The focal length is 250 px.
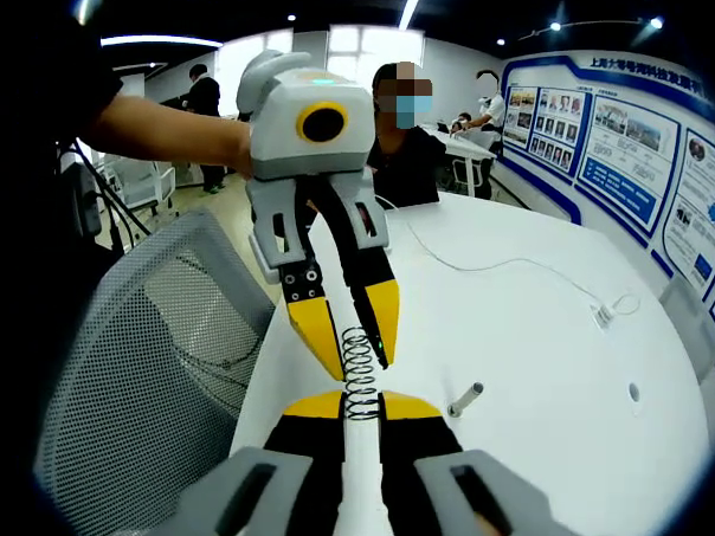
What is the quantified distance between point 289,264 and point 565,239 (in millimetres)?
812

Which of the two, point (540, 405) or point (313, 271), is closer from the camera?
point (313, 271)

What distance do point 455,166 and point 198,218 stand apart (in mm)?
2356

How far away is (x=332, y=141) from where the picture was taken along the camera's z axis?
0.13 m

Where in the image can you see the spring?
(360,380)

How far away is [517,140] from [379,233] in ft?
14.16

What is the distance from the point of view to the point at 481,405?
21.7 cm

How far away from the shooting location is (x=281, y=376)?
239 mm

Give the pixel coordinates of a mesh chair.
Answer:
(160, 373)

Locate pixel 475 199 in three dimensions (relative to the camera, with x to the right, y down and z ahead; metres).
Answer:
(0.372, -0.221, 0.709)

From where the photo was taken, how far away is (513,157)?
126.70 inches

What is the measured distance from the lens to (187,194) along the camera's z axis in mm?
2782

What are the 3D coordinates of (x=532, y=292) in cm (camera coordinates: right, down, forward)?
(31.4, 4.3, 36.9)

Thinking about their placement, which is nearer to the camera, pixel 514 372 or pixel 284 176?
pixel 284 176

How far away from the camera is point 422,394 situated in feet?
0.76

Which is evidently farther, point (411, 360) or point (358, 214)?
point (411, 360)

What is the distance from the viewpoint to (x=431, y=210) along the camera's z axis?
60.1cm

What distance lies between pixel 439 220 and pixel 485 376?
0.40 meters

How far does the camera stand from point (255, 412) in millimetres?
202
